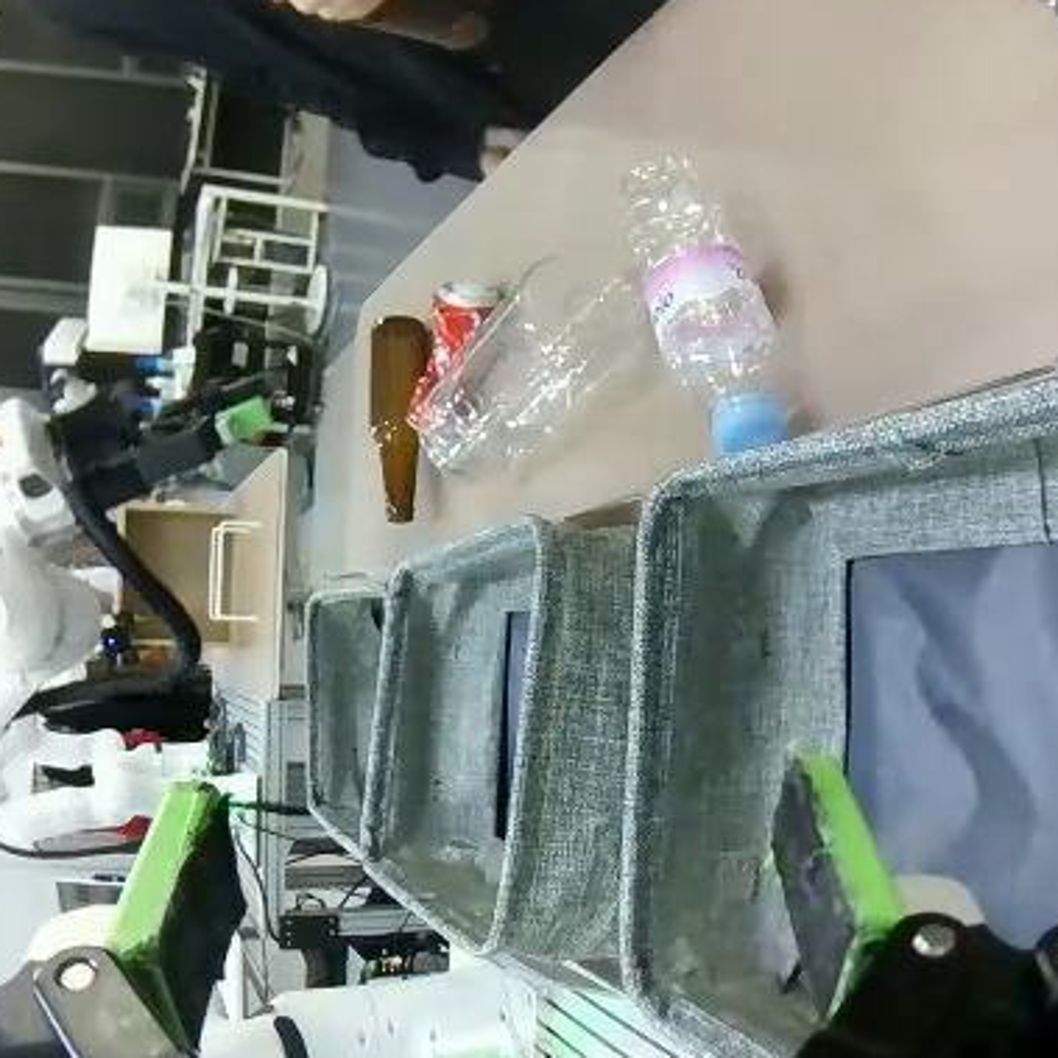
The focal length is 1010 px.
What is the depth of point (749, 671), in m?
0.420
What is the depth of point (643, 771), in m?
0.396
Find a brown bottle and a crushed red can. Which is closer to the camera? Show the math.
Brown bottle: pixel (397, 341), depth ≈ 94.2 cm
Crushed red can: pixel (459, 305), depth ≈ 78.7 cm
Compare the depths: 78.7 < 94.2
Closer: crushed red can
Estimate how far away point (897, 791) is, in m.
0.363
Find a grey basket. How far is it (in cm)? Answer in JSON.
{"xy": [534, 891], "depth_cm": 44.8}
